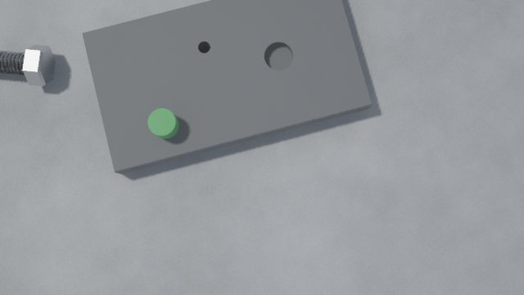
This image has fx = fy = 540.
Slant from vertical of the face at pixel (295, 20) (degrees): 90°
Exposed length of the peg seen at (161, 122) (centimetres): 1.1 cm
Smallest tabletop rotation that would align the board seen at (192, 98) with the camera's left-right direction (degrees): 15°
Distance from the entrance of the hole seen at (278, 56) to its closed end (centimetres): 0.5 cm
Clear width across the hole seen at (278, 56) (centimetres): 1.5 cm
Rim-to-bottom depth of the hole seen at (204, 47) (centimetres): 0.8 cm
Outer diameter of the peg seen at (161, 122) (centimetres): 1.4 cm
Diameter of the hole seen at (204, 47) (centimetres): 0.6 cm
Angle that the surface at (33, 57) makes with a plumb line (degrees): 90°
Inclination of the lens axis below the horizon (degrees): 83°
